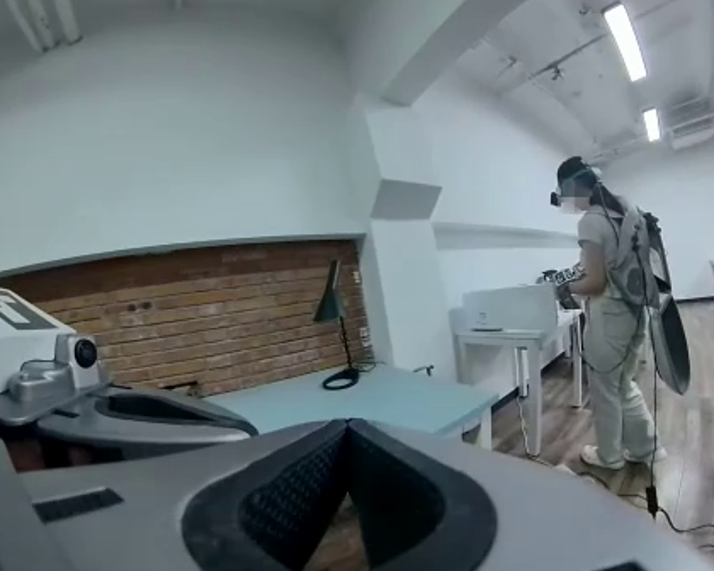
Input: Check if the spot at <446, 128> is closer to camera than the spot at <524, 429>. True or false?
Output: false
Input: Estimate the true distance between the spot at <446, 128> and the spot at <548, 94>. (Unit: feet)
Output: 6.4
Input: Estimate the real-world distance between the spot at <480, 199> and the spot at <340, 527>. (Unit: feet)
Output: 7.6
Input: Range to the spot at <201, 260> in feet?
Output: 3.5
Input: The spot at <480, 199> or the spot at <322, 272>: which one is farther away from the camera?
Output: spot at <480, 199>
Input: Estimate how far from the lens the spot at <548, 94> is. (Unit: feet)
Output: 7.4
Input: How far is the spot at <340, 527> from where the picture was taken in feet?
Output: 3.1
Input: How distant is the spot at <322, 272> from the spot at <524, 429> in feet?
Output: 5.8
